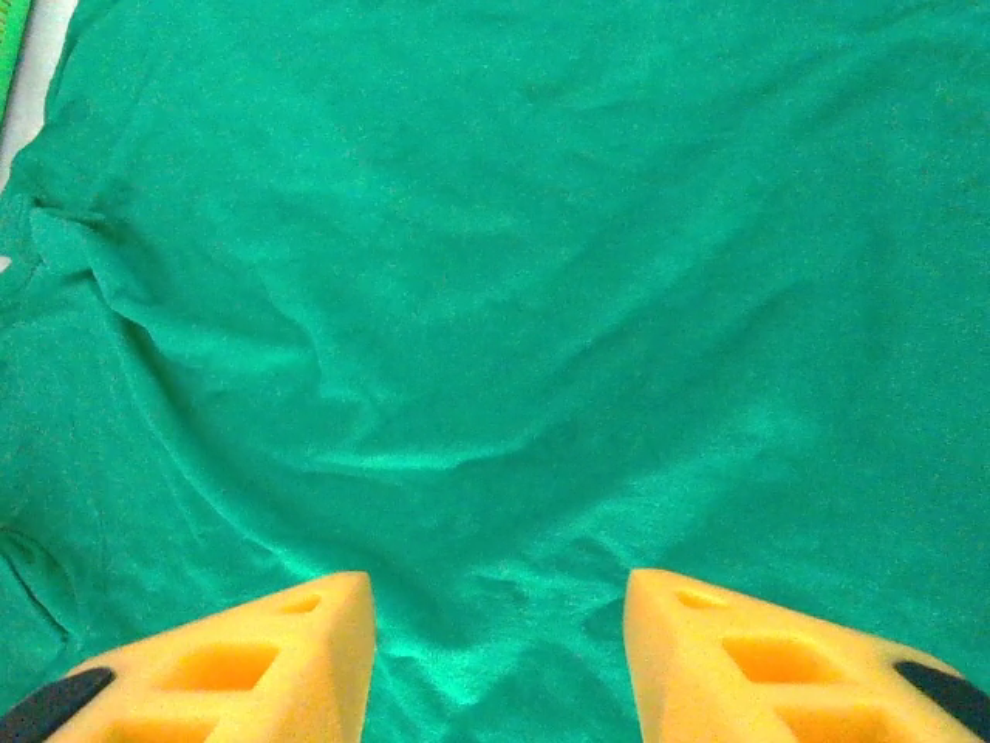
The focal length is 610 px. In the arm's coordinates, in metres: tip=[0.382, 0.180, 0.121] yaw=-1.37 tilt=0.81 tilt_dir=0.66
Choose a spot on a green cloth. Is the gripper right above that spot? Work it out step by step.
Green cloth: at (497, 305)
Where the gripper would land: (642, 564)
Gap right in the picture ≈ -0.047 m
Gap up in the picture ≈ 0.092 m
Picture right, in the arm's axes = (cos(yaw), sin(yaw)) = (cos(-1.37), sin(-1.37)) = (0.199, -0.980)
Picture up, in the arm's axes = (-sin(yaw), cos(yaw)) = (0.980, 0.199)
Move = gap right · picture right + gap up · picture up = -0.047 · (0.199, -0.980) + 0.092 · (0.980, 0.199) = (0.081, 0.064) m
Target = tip + move = (0.382, 0.180) + (0.081, 0.064) = (0.463, 0.244) m
Length of the move = √(0.081² + 0.064²) = 0.103 m
Lined up (within 0.02 m)? 0.103 ≥ 0.02, so no
